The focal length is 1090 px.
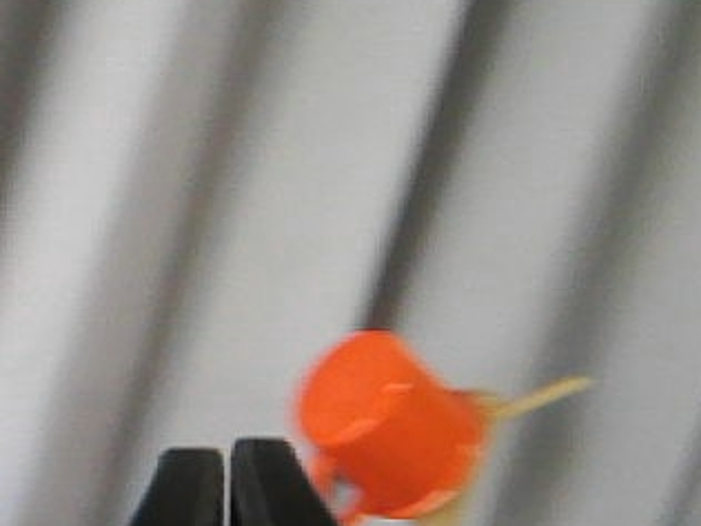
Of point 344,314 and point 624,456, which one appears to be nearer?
point 344,314

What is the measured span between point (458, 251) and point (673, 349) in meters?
0.164

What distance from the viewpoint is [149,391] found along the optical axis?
2.087ft

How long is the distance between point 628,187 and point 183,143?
0.274 metres

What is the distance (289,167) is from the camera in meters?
0.621

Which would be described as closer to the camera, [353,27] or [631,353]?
[353,27]

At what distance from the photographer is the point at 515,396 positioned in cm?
69.2

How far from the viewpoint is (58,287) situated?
58.5cm

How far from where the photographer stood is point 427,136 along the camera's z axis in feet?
2.095

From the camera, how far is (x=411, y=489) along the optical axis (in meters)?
0.510

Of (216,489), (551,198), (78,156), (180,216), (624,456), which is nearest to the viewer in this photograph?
(216,489)

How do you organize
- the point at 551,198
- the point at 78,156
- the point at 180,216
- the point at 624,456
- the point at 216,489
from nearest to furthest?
1. the point at 216,489
2. the point at 78,156
3. the point at 180,216
4. the point at 551,198
5. the point at 624,456

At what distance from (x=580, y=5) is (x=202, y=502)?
591mm

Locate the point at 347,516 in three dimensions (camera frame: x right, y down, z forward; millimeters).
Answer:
(-2, 120, 525)

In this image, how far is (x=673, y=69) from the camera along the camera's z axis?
676 millimetres

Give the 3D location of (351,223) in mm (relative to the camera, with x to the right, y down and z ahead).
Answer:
(1, -23, 632)

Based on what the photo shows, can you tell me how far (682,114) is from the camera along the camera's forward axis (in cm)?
68.4

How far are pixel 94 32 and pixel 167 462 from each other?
48.9 centimetres

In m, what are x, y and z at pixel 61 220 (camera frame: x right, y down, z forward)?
(-0.156, -0.023, 0.580)

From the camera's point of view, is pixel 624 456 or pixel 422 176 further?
pixel 624 456

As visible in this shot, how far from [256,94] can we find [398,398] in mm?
205

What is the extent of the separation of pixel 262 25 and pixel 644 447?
0.368 metres

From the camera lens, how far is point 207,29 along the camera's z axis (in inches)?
23.14
